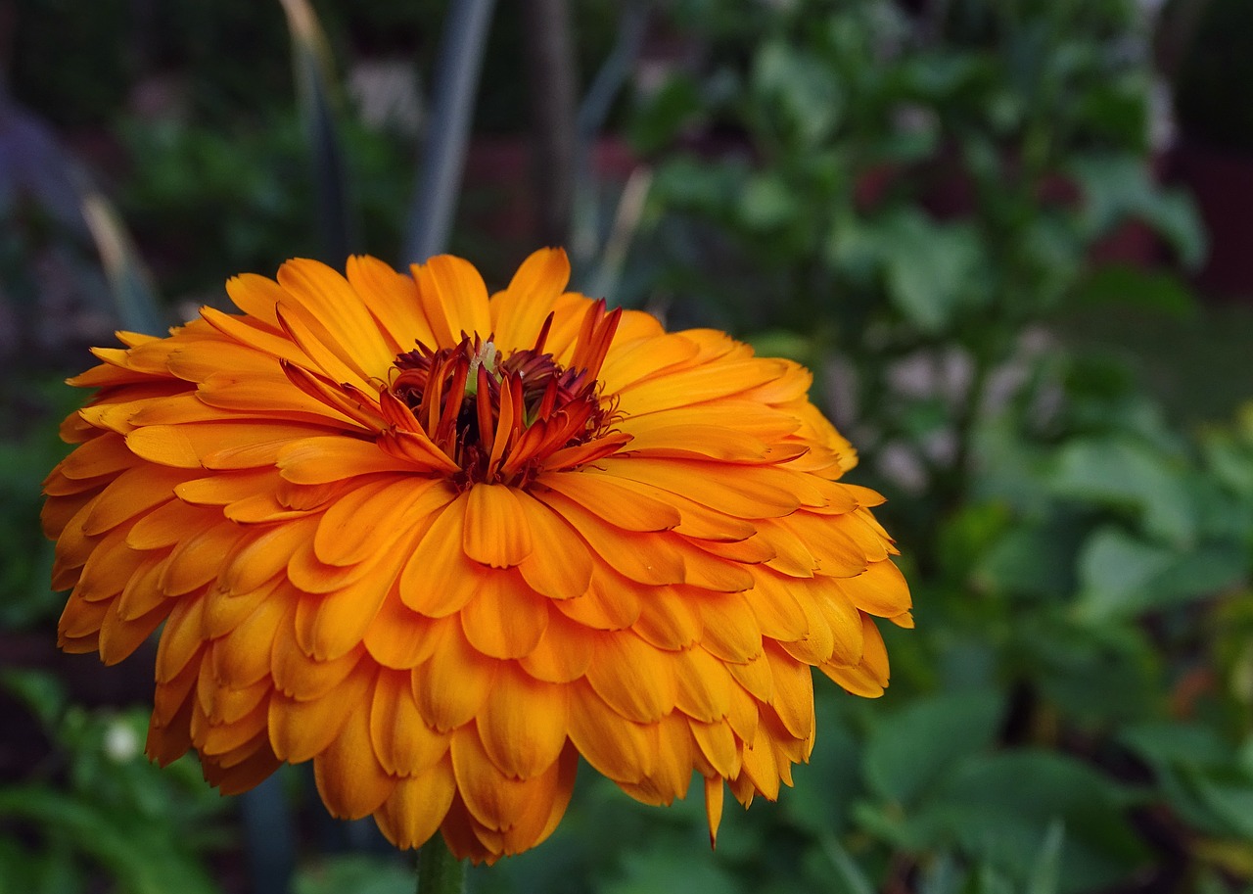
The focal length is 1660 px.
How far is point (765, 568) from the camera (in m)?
0.138
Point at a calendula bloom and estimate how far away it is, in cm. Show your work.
Pixel: (470, 550)
Endpoints: (50, 494), (908, 601)
Apparent size = √((908 − 50)² + (601 − 494)²) = 865 px
Physical size ≈ 7.0 cm
Distance from the camera = focal length × physical size / apparent size = 1660 × 7.0 / 865 = 13.4 cm
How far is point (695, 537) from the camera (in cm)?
13.6
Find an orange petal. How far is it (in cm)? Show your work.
Pixel: (614, 500)
Endpoints: (541, 475), (678, 523)
Apparent size = √((678 − 541)² + (523 − 475)²) = 145 px
Physical size ≈ 1.2 cm
Distance from the camera = focal length × physical size / apparent size = 1660 × 1.2 / 145 = 13.7 cm
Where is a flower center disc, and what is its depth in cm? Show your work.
Pixel: (511, 403)
Endpoints: (392, 394), (612, 406)
Apparent size = √((612 − 392)² + (406 − 394)²) = 220 px
Physical size ≈ 2.0 cm
Distance from the camera = focal length × physical size / apparent size = 1660 × 2.0 / 220 = 15.1 cm
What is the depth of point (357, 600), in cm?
13.0
